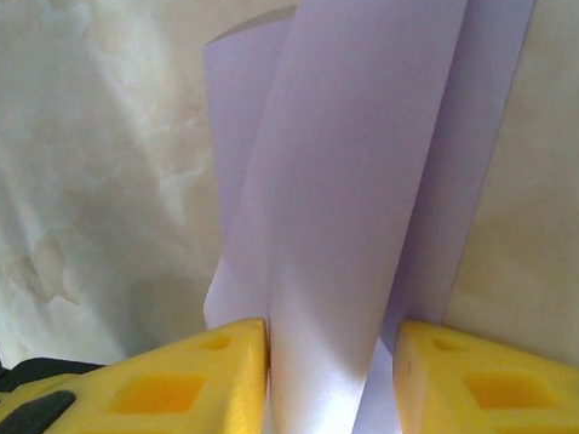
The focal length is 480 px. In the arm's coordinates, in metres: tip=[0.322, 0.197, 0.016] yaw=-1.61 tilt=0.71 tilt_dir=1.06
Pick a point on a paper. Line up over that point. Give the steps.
Paper: at (356, 109)
Going straight down, the gripper lands at: (337, 342)
Gap right in the image ≈ 0.004 m
Gap up in the image ≈ 0.046 m
Image right, in the arm's axes = (cos(yaw), sin(yaw)) = (cos(-1.61), sin(-1.61)) = (-0.039, -0.999)
Image up, in the arm's axes = (-sin(yaw), cos(yaw)) = (0.999, -0.039)
Move = gap right × image right + gap up × image up = 0.004 × (-0.039, -0.999) + 0.046 × (0.999, -0.039) = (0.046, -0.006) m
Goal = tip + move = (0.322, 0.197) + (0.046, -0.006) = (0.368, 0.191) m
Distance to move = √(0.046² + (-0.006)²) = 0.046 m
Lined up before the move (within 0.02 m)? 0.046 ≥ 0.02, so no
